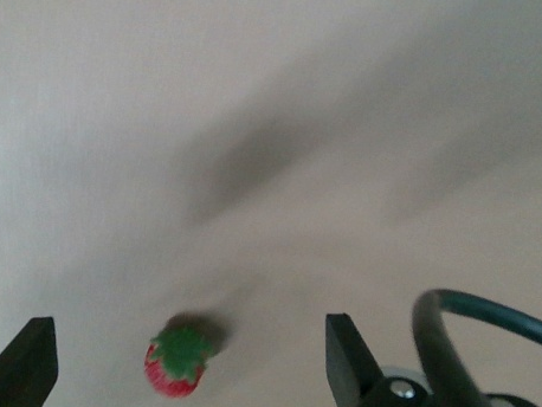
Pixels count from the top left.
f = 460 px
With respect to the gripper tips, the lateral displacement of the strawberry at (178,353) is 1.1 cm left.
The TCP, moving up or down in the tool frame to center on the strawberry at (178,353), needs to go 4.9 cm down.
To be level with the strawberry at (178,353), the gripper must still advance 6.3 cm.
